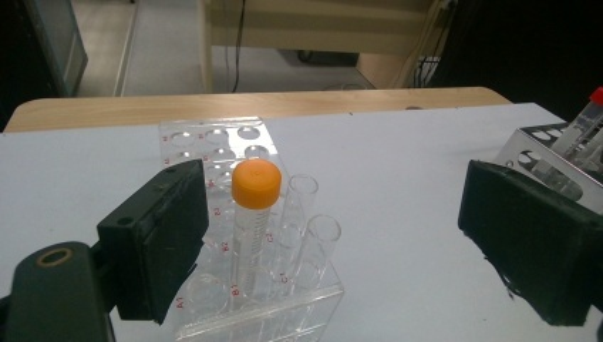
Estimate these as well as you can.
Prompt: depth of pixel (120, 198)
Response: About 25.7 centimeters.

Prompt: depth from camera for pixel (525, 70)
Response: About 115.5 centimeters.

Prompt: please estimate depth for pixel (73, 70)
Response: About 140.3 centimeters.

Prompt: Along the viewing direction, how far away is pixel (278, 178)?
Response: About 13.2 centimeters.

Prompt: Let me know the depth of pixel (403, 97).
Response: About 54.5 centimeters.

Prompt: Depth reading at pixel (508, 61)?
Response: About 121.6 centimeters.

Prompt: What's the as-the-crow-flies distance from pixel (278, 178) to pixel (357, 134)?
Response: About 27.7 centimeters.

